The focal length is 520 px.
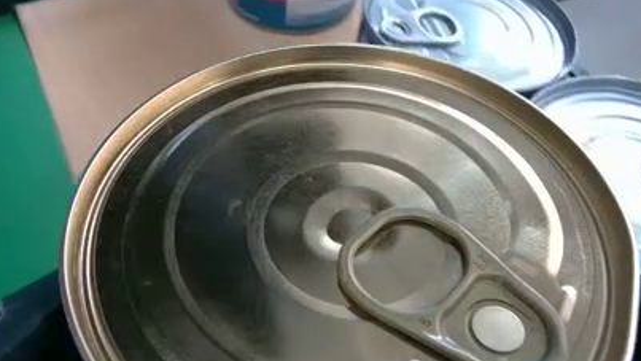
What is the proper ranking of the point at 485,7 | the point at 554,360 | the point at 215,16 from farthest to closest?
the point at 215,16 → the point at 485,7 → the point at 554,360

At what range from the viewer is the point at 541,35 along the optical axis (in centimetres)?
21.2

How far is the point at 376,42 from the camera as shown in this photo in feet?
0.672

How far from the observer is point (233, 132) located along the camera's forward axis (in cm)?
9.3

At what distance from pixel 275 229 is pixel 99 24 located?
0.251m

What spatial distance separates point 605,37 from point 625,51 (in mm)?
99

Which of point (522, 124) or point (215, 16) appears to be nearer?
point (522, 124)

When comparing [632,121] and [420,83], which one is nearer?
[420,83]

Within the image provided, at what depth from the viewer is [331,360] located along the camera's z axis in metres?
0.072

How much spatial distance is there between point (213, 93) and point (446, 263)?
5.1cm

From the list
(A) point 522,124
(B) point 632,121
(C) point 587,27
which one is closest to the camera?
(A) point 522,124

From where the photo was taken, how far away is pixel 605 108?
18.8 centimetres

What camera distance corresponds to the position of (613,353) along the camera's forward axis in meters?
0.071

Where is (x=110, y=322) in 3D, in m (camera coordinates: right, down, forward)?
(-0.030, 0.020, 0.072)

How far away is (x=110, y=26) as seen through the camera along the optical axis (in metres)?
0.284

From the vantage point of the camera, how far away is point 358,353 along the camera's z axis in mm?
73

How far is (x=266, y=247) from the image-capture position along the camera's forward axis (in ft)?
0.269

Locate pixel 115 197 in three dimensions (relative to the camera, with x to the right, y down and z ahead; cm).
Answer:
(-3.4, 0.3, 8.3)

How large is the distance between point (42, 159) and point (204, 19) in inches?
8.40

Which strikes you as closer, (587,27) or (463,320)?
(463,320)

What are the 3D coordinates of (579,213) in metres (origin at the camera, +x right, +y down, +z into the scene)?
(0.042, 0.005, 0.085)

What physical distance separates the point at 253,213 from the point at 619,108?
158 millimetres
